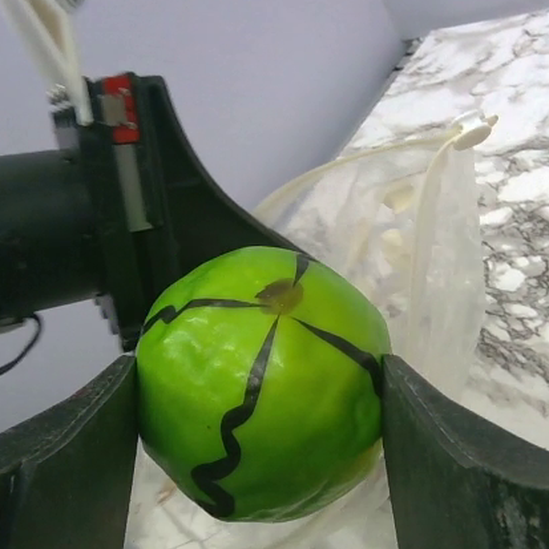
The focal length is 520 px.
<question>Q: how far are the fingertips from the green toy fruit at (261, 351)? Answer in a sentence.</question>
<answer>Measured at the fingertips, my distance to the green toy fruit at (261, 351) is 2.8 centimeters.</answer>
